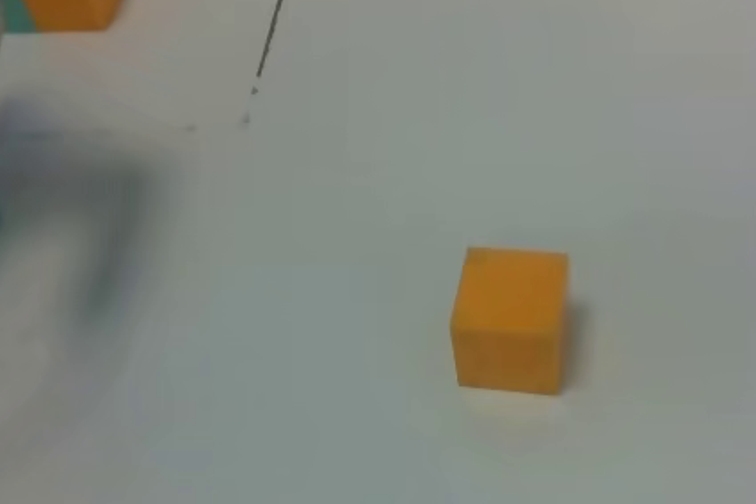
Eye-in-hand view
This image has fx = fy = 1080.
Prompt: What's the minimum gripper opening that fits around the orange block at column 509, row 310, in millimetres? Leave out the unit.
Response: 41

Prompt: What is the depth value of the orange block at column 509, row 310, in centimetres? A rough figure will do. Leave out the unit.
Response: 40

